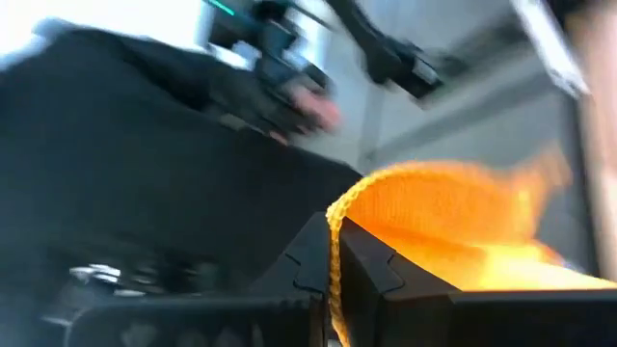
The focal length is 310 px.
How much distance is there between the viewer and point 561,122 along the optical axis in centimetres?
40.0

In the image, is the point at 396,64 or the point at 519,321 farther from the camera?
the point at 396,64

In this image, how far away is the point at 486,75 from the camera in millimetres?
572

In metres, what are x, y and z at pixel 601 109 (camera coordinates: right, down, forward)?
(0.346, -0.075, 0.364)

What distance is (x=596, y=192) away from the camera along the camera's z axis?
1.112 feet

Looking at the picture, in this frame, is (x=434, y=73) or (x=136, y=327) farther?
(x=434, y=73)

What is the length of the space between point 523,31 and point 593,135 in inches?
8.28

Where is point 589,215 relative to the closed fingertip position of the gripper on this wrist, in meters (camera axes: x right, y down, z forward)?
(0.297, 0.027, 0.227)

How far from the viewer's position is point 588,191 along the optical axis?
346mm

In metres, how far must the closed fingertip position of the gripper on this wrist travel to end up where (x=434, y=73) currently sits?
0.595

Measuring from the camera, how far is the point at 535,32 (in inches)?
15.87

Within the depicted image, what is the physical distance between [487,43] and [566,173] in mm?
279

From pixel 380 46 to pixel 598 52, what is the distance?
1.007 feet

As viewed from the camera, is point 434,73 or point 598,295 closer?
point 598,295

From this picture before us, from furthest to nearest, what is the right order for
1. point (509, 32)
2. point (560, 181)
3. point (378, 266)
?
point (509, 32) > point (560, 181) > point (378, 266)

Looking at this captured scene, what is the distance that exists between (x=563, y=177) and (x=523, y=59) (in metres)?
0.235

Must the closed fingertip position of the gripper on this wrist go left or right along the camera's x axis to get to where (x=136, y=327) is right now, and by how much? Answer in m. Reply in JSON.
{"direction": "left", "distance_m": 0.029}

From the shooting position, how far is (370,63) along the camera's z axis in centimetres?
60.0

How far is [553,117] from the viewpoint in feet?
1.366

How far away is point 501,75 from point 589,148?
238 mm

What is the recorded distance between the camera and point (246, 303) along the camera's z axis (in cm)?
3.4

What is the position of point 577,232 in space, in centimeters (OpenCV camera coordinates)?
(29.9, 6.5, 34.1)

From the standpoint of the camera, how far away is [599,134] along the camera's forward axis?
0.357 m

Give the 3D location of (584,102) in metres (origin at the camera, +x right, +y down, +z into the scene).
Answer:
(0.344, -0.087, 0.383)

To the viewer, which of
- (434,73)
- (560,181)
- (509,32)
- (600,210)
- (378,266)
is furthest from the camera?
(434,73)

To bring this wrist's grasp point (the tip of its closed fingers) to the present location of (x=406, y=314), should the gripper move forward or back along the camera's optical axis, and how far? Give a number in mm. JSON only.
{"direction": "back", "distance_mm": 59}

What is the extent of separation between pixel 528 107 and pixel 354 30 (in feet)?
1.049
